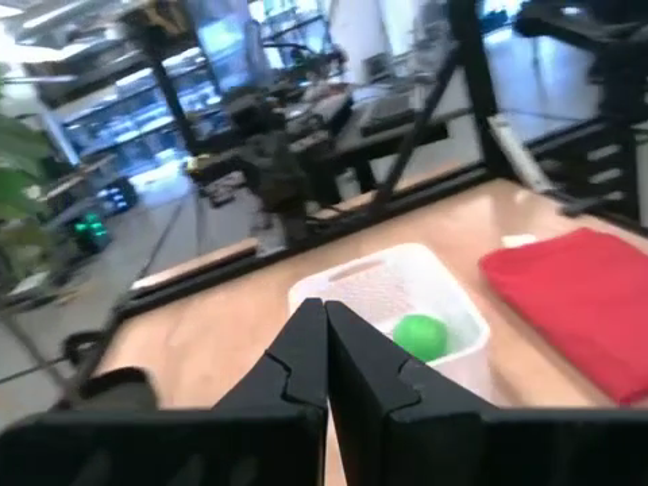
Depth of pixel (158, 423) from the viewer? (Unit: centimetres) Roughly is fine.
about 3 centimetres

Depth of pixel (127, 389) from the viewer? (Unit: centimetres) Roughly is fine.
about 40 centimetres

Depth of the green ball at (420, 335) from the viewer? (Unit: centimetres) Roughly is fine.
about 40 centimetres

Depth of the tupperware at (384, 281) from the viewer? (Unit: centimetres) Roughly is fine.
about 49 centimetres

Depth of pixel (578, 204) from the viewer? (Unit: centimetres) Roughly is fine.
about 60 centimetres

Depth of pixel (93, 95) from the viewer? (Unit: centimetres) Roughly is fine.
about 412 centimetres

